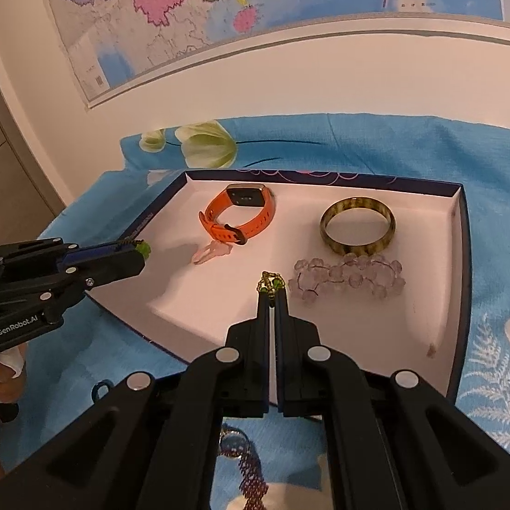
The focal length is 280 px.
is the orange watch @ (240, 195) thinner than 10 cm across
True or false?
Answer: True.
